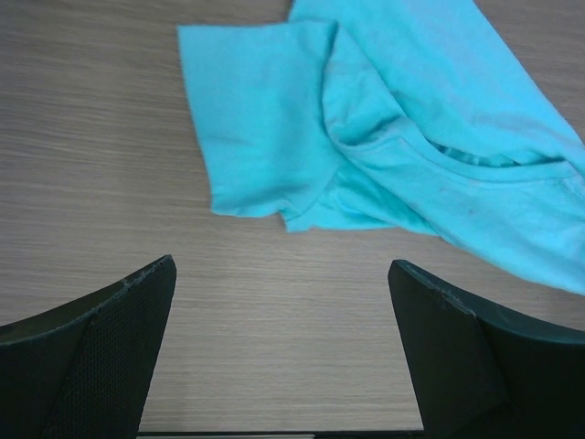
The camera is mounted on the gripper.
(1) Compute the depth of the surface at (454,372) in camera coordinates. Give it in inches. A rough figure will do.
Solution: 4in, roughly.
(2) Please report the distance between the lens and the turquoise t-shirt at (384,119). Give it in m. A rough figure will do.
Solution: The depth is 0.32m.
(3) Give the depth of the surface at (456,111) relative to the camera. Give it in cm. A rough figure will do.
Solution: I'd say 34cm.
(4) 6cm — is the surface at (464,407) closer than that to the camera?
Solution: no
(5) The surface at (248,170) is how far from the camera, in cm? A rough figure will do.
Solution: It's about 32cm away.
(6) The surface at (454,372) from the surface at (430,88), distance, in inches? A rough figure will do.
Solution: ~12in
